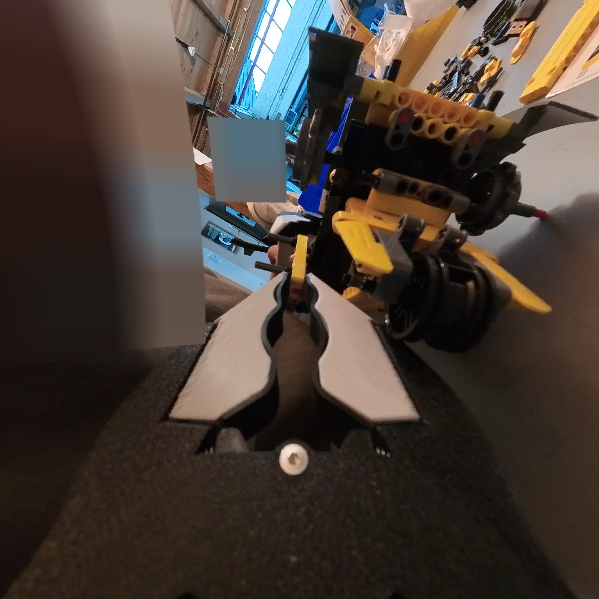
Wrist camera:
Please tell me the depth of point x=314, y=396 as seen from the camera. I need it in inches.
Approx. 3.0 inches
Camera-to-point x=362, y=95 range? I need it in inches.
Approx. 4.8 inches
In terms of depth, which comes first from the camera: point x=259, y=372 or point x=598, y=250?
Point x=259, y=372
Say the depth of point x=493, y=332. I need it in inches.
Approx. 5.5 inches
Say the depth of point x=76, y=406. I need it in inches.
Approx. 8.3 inches
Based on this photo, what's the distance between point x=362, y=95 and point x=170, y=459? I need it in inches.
Approx. 6.3 inches
